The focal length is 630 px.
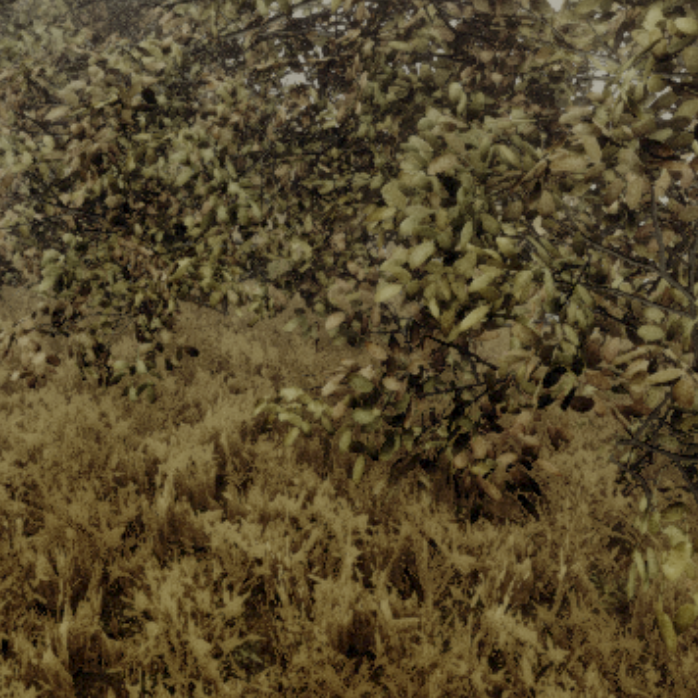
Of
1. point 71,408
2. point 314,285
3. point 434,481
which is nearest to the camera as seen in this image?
point 71,408

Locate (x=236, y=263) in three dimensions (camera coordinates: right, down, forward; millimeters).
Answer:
(-814, -617, 4333)

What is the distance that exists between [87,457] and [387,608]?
1864mm

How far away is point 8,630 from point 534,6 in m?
4.37

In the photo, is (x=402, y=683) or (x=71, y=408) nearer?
(x=402, y=683)

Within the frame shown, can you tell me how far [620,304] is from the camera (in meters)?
3.92

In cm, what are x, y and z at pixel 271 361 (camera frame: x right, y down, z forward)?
(-75, 9, 581)

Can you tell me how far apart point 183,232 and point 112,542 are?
1803 mm

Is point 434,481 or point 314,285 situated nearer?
point 434,481

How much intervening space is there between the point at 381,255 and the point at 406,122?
1.32 metres

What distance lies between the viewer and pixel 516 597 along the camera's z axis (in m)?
3.83

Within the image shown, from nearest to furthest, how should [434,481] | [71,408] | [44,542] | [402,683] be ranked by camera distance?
1. [402,683]
2. [44,542]
3. [71,408]
4. [434,481]

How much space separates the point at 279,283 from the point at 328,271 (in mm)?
1061

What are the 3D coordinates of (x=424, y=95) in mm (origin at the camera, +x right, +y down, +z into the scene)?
(463, -1617, 3864)

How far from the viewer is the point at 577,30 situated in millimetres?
3873

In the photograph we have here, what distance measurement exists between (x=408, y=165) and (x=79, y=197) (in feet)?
7.30

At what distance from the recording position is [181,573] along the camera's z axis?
3.29m

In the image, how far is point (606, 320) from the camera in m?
3.73

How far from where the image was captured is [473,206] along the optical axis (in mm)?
3202

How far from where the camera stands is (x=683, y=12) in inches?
113

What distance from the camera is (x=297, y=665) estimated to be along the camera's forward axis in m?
3.00

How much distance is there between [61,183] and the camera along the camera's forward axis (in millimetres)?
3758

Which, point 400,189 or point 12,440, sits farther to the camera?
point 12,440
